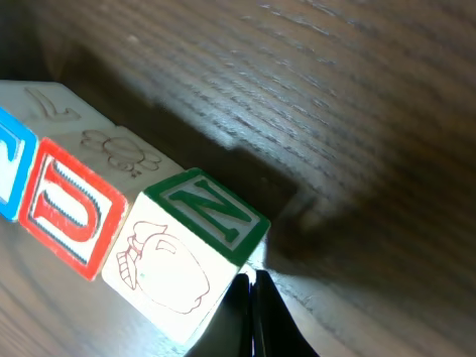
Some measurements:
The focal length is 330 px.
Set the gripper width for the green-faced cube near (193, 232): how wide is it, in inches?
Answer:
1.1 inches.
Compute the depth of the green-faced cube near (193, 232) in camera coordinates. Report lengths in inches.
Answer:
3.0 inches.
